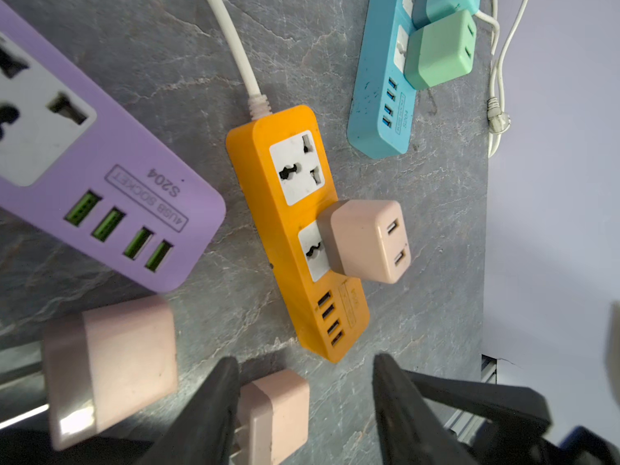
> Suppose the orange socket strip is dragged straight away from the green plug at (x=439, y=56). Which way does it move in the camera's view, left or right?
left
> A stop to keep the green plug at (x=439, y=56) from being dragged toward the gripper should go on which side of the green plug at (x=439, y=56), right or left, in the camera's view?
left
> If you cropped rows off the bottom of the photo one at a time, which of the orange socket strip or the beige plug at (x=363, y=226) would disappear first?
the orange socket strip
